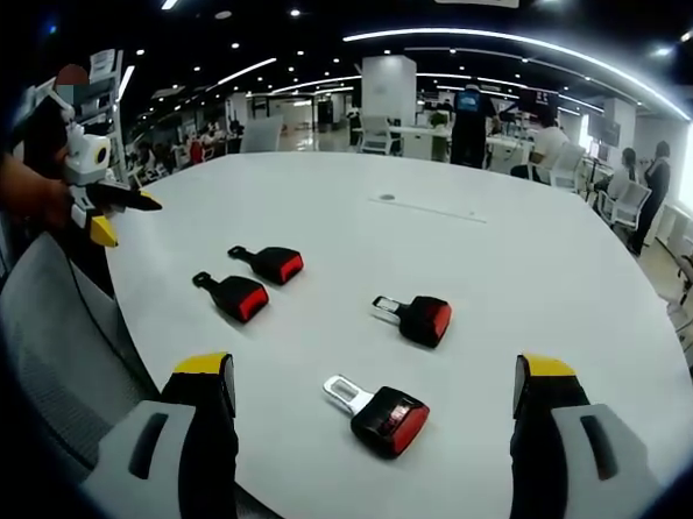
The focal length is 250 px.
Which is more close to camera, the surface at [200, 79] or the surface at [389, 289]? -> The surface at [389, 289], I think.
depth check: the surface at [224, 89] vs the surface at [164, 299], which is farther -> The surface at [224, 89] is farther.
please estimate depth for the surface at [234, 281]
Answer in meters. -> Around 0.31 metres.
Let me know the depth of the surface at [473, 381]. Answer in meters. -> It's roughly 0.20 metres from the lens.
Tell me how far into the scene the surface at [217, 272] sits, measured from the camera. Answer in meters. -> That's 0.38 metres.
